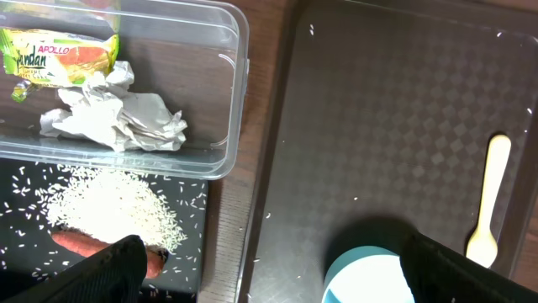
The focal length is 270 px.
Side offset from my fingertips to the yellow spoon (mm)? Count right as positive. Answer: 239
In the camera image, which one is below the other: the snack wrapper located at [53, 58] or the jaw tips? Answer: The jaw tips
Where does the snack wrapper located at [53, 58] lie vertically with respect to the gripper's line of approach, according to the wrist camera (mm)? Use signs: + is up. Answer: 36
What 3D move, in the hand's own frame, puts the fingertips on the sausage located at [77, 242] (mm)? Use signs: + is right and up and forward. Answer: (-221, -157, 160)
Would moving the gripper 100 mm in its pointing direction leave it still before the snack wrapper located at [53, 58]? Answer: Yes
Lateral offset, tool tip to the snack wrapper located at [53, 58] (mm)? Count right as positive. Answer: -223
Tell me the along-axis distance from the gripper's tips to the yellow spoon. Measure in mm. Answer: 158
